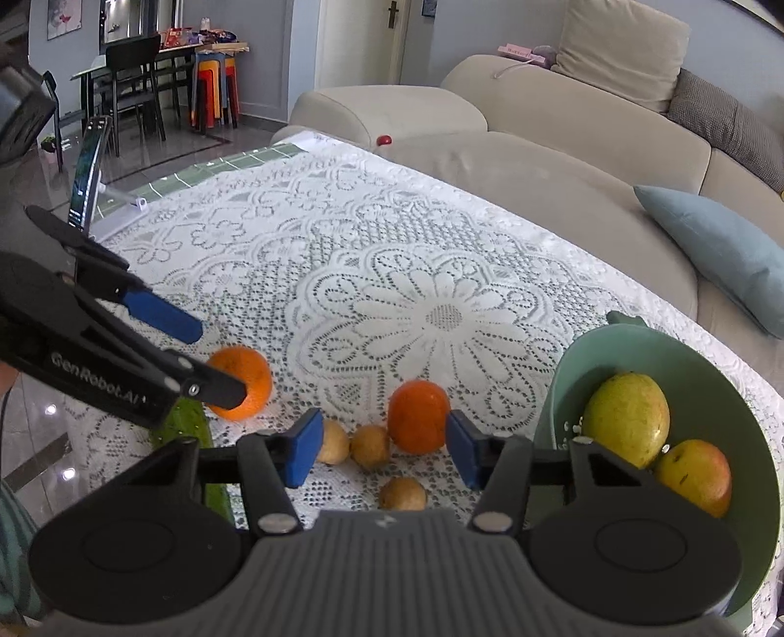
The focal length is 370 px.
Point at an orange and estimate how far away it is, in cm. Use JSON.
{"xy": [417, 403], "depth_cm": 20.2}
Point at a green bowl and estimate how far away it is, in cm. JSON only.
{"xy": [624, 343], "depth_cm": 20.6}
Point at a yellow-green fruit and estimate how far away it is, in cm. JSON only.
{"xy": [627, 414], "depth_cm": 18.3}
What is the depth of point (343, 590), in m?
0.041
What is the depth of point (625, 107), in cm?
81.8
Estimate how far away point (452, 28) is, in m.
1.174
